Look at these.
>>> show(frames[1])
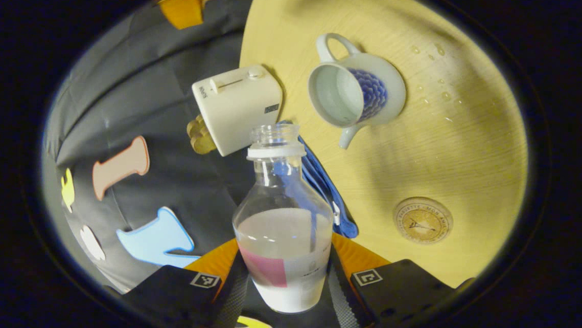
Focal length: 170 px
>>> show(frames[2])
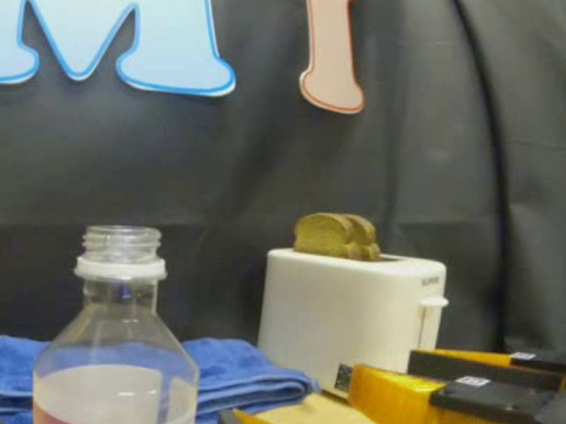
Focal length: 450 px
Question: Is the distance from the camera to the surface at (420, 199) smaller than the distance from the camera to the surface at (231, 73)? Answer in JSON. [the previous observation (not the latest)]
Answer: {"answer": true}

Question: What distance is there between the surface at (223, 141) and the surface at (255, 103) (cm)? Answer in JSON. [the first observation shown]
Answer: {"answer_cm": 10.6}

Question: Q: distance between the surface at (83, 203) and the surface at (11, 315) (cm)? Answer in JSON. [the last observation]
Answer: {"answer_cm": 16.4}

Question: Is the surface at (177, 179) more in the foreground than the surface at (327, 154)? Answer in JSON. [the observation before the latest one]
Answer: {"answer": false}

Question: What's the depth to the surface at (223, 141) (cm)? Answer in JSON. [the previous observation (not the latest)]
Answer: {"answer_cm": 29.9}

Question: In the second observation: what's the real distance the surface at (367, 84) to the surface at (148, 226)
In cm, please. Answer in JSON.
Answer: {"answer_cm": 41.8}

